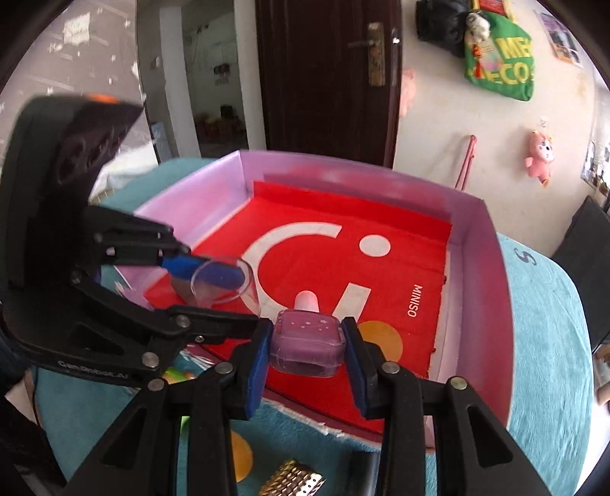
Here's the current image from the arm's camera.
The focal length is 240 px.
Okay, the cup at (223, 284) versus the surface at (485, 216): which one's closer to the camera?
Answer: The nearer one is the cup at (223, 284).
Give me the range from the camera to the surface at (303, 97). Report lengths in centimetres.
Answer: Roughly 86.4 centimetres.
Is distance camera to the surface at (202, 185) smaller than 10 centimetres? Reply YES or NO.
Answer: NO
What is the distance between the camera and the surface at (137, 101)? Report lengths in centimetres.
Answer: The depth is 44.2 centimetres.
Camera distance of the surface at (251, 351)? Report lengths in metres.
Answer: Its depth is about 0.088 metres.
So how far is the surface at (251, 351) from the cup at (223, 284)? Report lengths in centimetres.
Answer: That's roughly 6.4 centimetres.
